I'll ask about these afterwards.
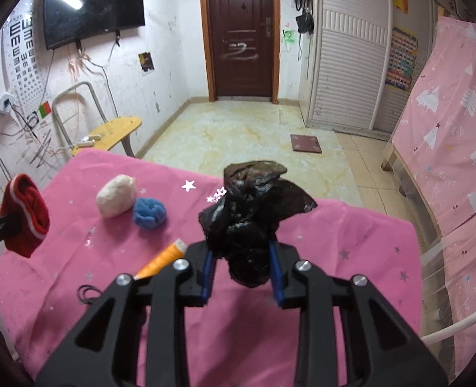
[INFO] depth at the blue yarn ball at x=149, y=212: 16cm
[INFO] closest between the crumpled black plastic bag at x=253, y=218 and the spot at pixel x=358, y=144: the crumpled black plastic bag at x=253, y=218
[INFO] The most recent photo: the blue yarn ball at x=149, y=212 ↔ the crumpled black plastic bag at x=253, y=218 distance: 11cm
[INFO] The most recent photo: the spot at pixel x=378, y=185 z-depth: 120cm
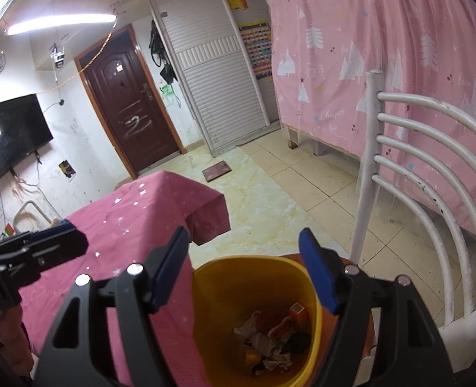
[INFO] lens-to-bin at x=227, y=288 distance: 33cm
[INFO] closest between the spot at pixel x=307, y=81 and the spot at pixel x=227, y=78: the spot at pixel x=307, y=81
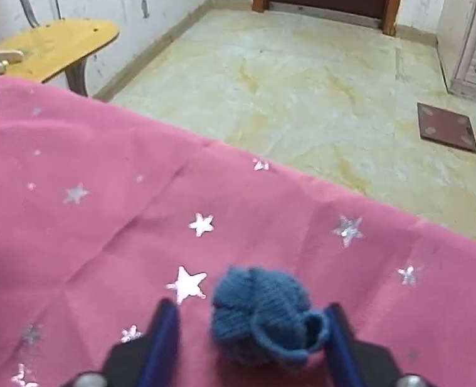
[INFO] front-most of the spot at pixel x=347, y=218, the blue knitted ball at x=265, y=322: the blue knitted ball at x=265, y=322
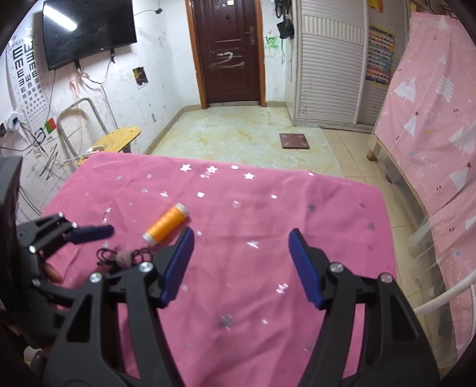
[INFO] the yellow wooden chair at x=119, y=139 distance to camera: 84cm
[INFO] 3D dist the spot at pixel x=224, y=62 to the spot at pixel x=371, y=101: 188cm
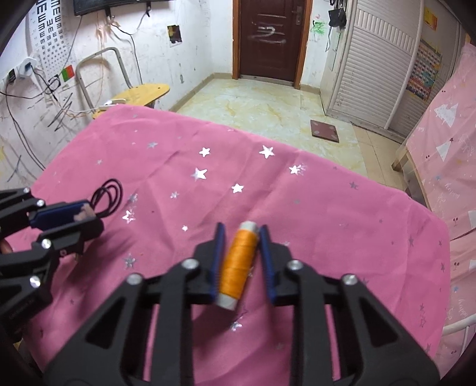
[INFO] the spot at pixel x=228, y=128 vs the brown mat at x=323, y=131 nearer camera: the spot at pixel x=228, y=128
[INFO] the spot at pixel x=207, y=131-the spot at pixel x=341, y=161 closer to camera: the spot at pixel x=207, y=131
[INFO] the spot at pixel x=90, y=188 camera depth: 15cm
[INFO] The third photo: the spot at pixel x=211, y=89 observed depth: 166cm
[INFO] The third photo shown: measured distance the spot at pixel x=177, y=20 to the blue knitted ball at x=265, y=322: 220cm
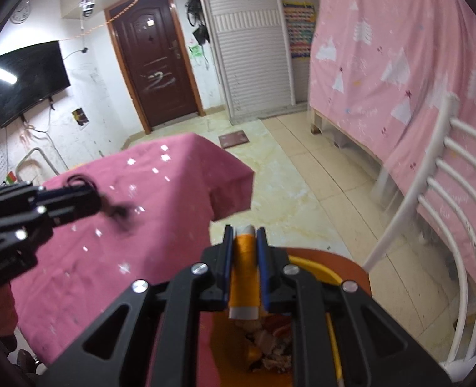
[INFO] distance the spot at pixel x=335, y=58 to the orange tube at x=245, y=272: 144cm
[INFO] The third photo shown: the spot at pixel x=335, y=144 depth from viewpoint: 138cm
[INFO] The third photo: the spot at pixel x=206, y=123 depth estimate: 149cm
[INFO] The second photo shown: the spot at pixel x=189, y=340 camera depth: 19cm
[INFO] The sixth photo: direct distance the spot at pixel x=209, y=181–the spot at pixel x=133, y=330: 31cm
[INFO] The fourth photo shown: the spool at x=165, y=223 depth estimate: 18cm
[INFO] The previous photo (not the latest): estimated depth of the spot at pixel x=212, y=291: 7cm
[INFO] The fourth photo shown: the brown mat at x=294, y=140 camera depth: 167cm
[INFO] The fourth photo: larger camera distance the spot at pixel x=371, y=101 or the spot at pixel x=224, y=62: the spot at pixel x=224, y=62
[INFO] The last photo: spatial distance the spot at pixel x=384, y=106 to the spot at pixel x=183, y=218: 112cm
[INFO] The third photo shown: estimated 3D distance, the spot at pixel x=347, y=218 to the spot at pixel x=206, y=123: 137cm
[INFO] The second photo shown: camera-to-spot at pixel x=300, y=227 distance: 109cm
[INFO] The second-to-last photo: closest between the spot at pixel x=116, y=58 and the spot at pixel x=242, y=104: the spot at pixel x=116, y=58
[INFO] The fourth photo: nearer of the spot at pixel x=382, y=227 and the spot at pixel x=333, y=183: the spot at pixel x=382, y=227
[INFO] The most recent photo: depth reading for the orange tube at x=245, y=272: 10cm
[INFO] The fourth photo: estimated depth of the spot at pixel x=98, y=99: 90cm
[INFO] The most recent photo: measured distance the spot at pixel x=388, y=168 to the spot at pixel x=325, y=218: 46cm
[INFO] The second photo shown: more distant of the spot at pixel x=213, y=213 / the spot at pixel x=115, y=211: the spot at pixel x=213, y=213
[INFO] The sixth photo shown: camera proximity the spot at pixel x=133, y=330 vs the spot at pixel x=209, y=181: the spot at pixel x=133, y=330
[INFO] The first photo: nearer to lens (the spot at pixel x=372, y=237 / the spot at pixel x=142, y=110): the spot at pixel x=372, y=237
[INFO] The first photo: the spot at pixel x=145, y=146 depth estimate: 159cm
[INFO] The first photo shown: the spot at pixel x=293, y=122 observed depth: 187cm
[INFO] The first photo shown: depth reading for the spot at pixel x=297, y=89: 205cm
